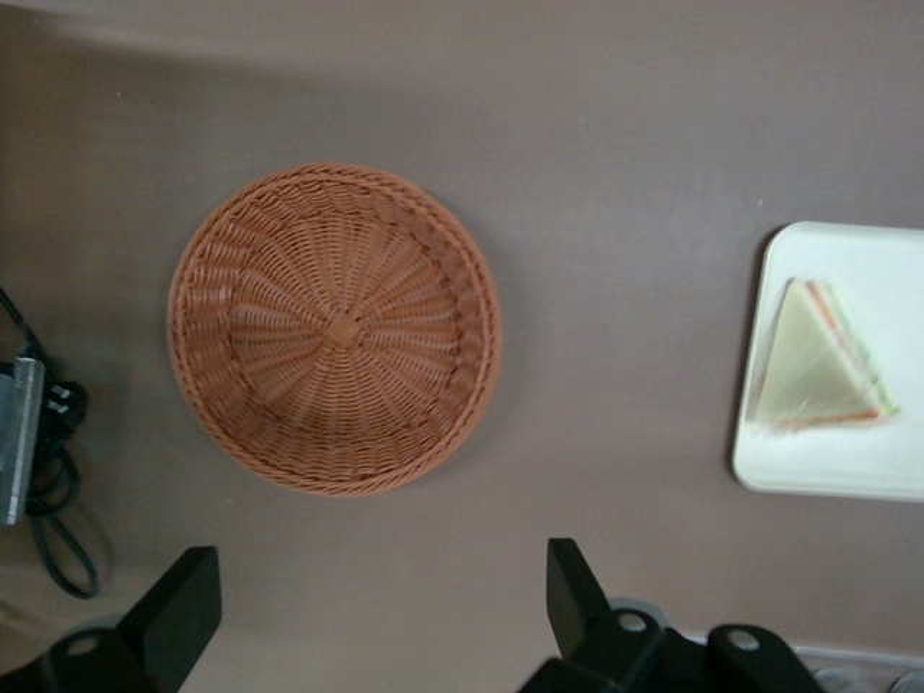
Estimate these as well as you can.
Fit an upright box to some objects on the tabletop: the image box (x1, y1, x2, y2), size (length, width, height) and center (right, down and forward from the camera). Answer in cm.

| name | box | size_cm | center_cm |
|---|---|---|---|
| brown wicker basket | [169, 165, 502, 495] | [28.3, 28.3, 5.9] | [-11.1, -1.2, 52.0] |

